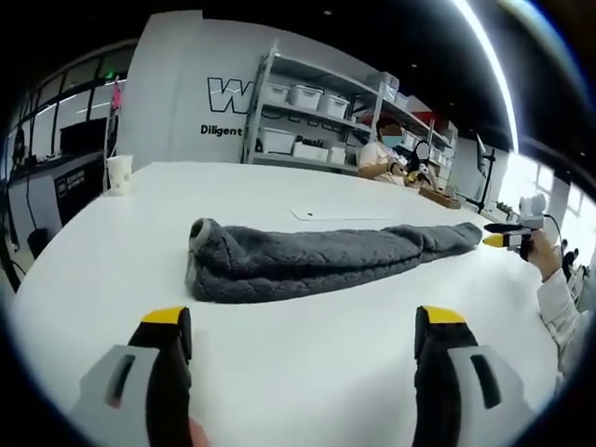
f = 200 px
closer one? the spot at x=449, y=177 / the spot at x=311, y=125 That's the spot at x=311, y=125.
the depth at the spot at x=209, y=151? Looks like 2.18m.
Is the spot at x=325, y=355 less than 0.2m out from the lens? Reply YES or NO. YES
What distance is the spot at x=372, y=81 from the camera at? About 2.28m.
